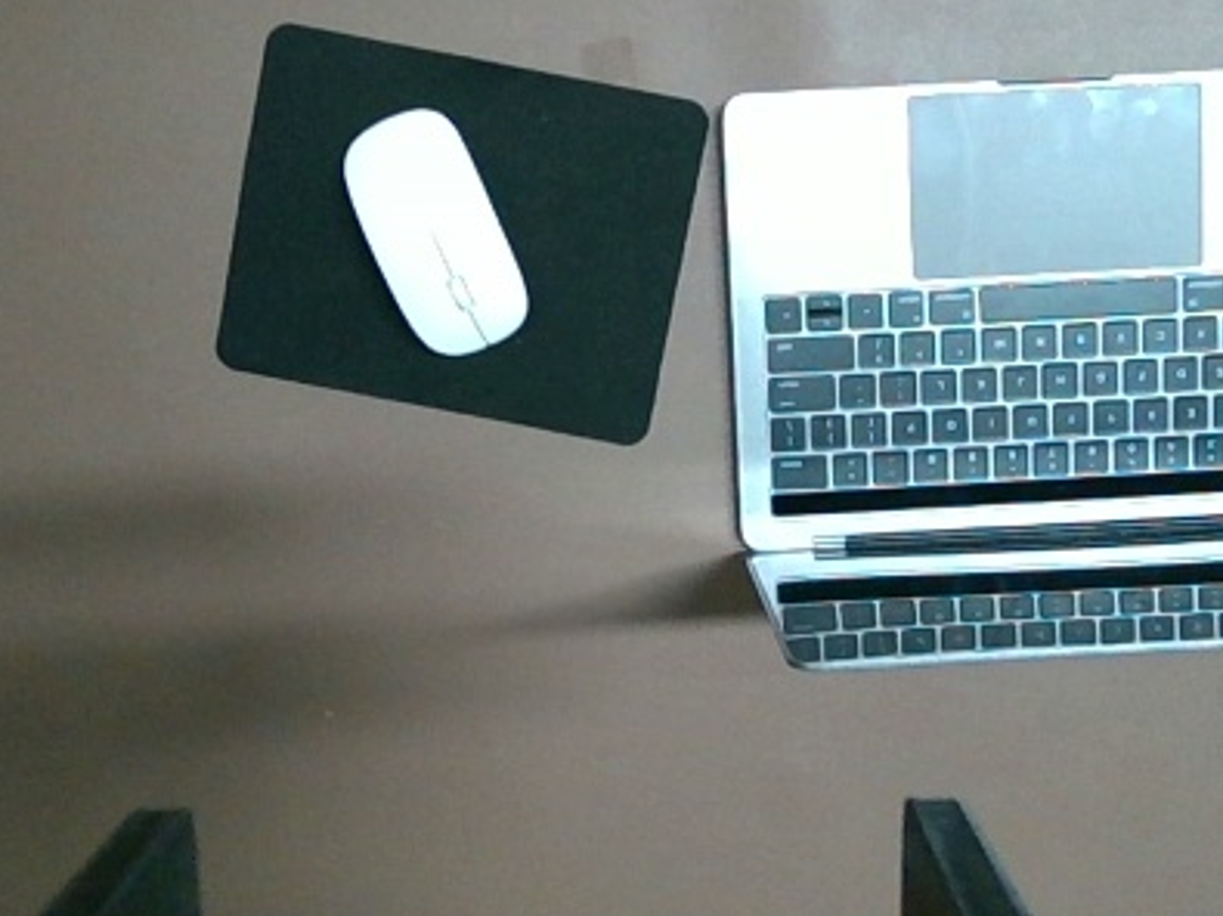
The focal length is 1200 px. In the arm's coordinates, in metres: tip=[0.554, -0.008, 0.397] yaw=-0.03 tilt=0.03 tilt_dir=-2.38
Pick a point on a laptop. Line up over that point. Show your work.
Laptop: pixel (1060, 326)
Spot straight below the gripper: (626, 420)
Error right in the picture ≈ 0.202 m
Error up in the picture ≈ 0.040 m
Picture right, in the arm's axes = (cos(yaw), sin(yaw)) = (cos(-0.03), sin(-0.03)) = (1.000, -0.030)
Picture up, in the arm's axes = (-sin(yaw), cos(yaw)) = (0.030, 1.000)
Move = error right * picture right + error up * picture up = 0.202 * (1.000, -0.030) + 0.040 * (0.030, 1.000) = (0.203, 0.034) m
Goal = tip + move = (0.554, -0.008) + (0.203, 0.034) = (0.757, 0.026) m
Distance to move = sqrt(0.203^2 + 0.034^2) = 0.206 m
Lined up already (within 0.02 m)? 0.206 >= 0.02, so no
